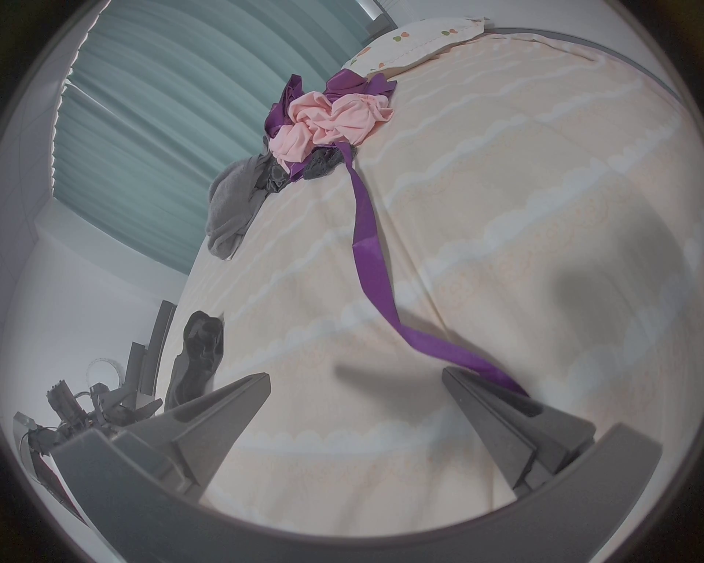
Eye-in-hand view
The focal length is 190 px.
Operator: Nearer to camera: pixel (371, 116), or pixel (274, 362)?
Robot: Pixel (274, 362)
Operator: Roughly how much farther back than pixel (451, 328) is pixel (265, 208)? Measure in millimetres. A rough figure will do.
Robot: Approx. 287 mm
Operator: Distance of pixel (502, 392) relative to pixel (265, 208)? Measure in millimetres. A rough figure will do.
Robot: Approx. 441 mm
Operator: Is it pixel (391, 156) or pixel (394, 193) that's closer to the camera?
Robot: Pixel (394, 193)
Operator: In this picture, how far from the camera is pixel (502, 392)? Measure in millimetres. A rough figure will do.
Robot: Approx. 54 mm
